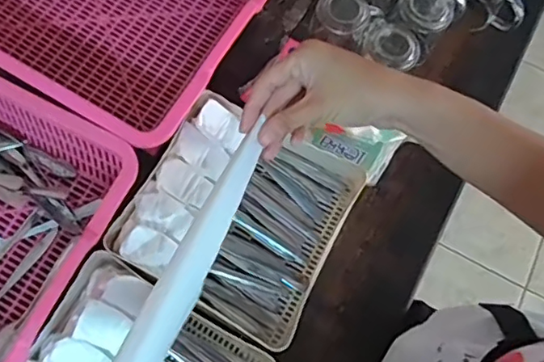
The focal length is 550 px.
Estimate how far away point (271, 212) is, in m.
0.58
